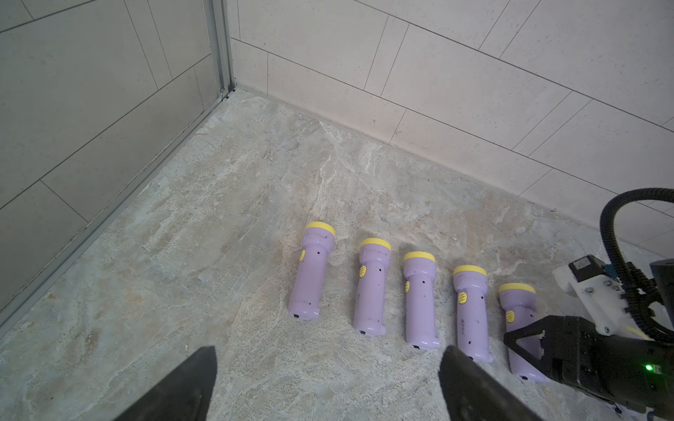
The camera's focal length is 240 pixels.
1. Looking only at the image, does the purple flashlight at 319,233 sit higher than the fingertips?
Yep.
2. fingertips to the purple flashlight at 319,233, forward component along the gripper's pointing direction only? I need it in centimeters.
It's 21.7 cm.
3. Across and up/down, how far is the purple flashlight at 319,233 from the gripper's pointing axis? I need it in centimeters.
It's 1.1 cm to the left and 7.1 cm down in the gripper's frame.
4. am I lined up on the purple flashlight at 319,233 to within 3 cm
Nope.
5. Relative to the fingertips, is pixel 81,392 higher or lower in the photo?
Pixel 81,392 is lower in the photo.
